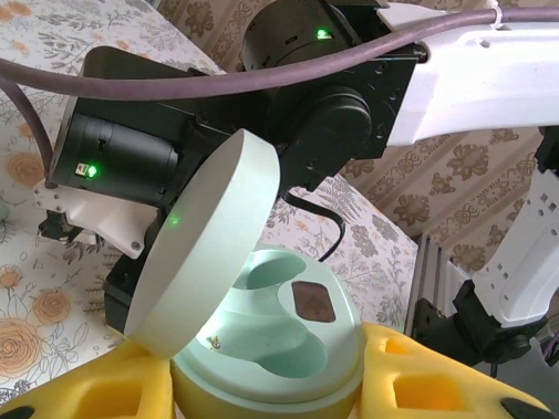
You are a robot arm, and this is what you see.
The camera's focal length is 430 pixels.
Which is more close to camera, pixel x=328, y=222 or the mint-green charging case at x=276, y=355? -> From the camera's viewpoint, the closer of pixel x=328, y=222 and the mint-green charging case at x=276, y=355 is the mint-green charging case at x=276, y=355.
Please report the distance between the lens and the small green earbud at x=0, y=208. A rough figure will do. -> Seen from the camera, the small green earbud at x=0, y=208 lies at a depth of 34 cm.
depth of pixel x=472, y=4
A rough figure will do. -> The distance from the camera to pixel x=472, y=4 is 68 cm.
